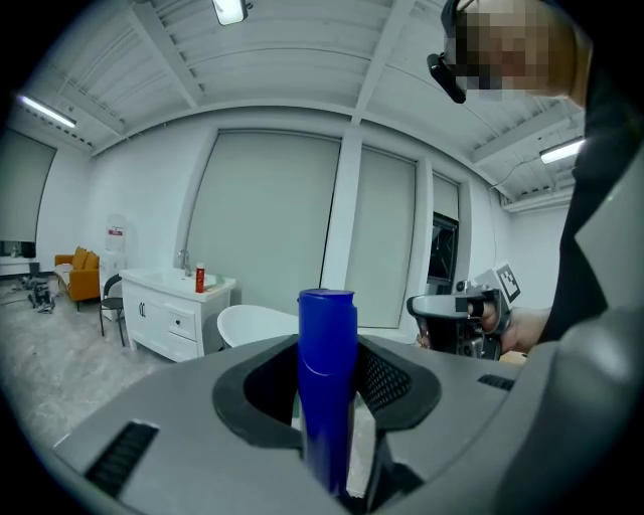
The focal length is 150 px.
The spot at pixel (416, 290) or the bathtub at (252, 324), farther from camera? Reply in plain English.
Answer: As for the spot at pixel (416, 290) and the bathtub at (252, 324), the farther away is the spot at pixel (416, 290).
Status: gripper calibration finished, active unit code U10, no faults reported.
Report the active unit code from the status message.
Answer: U10
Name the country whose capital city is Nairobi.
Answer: Kenya
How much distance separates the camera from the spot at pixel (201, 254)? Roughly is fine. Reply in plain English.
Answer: The z-distance from the camera to the spot at pixel (201, 254) is 1.4 metres.
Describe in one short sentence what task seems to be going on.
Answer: Someone seems to be using a gripper to pick up or move a bottle-like object in a room with a sink.
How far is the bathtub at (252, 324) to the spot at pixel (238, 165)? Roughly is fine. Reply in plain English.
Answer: Going straight from the bathtub at (252, 324) to the spot at pixel (238, 165) covers 1.7 metres.
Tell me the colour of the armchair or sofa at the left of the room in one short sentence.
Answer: The seat at the left is orange.
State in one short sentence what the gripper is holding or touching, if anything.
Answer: The gripper has a smooth cylindrical object, like a bottle, between its jaws.
